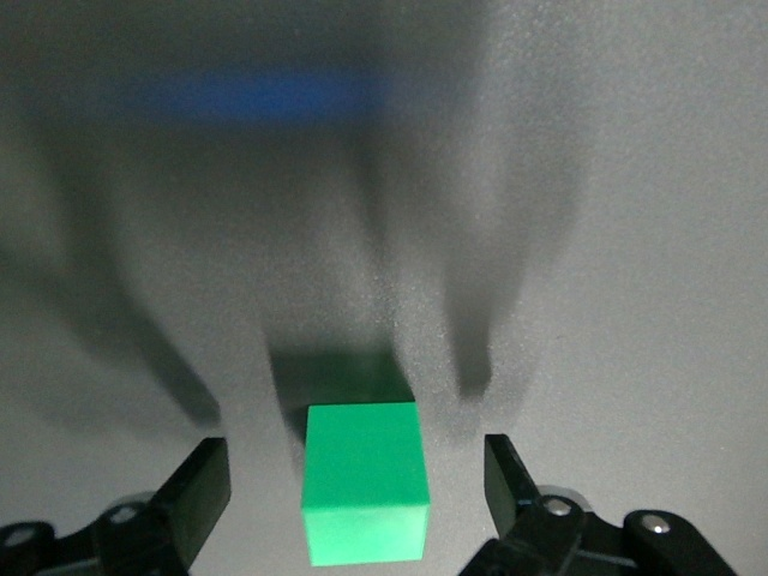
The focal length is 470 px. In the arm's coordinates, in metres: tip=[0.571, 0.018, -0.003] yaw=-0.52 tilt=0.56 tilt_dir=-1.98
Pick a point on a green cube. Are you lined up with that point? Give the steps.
Green cube: at (366, 491)
Going straight down, the gripper lands at: (358, 468)
Gap right in the image ≈ 0.003 m
Gap up in the image ≈ 0.028 m (measured in the arm's xy plane; from this camera angle, the point appears below the landing spot)
Image right, in the arm's axes = (cos(yaw), sin(yaw)) = (cos(-0.52), sin(-0.52)) = (0.868, -0.497)
Image up, in the arm's axes = (-sin(yaw), cos(yaw)) = (0.497, 0.868)
Move = gap right · image right + gap up · image up = 0.003 · (0.868, -0.497) + 0.028 · (0.497, 0.868) = (0.017, 0.023) m
Target = tip + move = (0.571, 0.018) + (0.017, 0.023) = (0.588, 0.041) m
Distance to move = √(0.017² + 0.023²) = 0.029 m
Lined up (within 0.02 m)? 0.029 ≥ 0.02, so no
